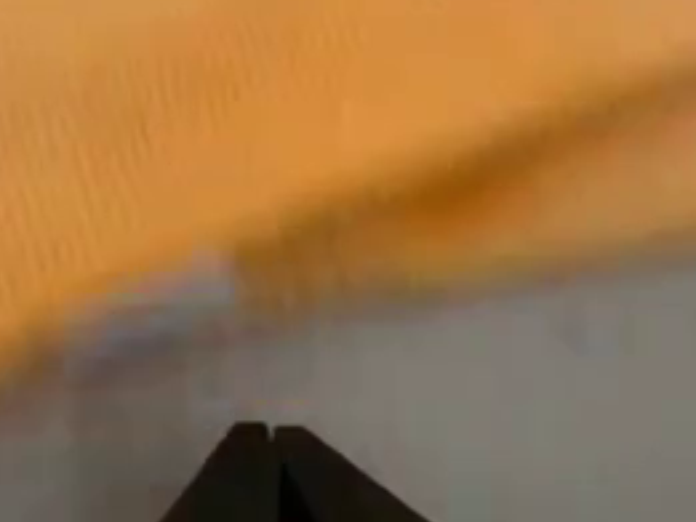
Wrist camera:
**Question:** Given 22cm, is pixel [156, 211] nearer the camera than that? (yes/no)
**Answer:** Yes

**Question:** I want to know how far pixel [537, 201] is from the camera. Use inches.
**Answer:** Approximately 5.2in

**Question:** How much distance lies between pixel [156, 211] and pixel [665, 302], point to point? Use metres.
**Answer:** Approximately 0.082m

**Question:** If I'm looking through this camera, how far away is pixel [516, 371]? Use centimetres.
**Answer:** Approximately 13.8cm

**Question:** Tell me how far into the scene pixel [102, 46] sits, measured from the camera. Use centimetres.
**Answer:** Approximately 12.2cm

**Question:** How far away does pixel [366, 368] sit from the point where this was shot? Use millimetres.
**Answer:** Approximately 133mm

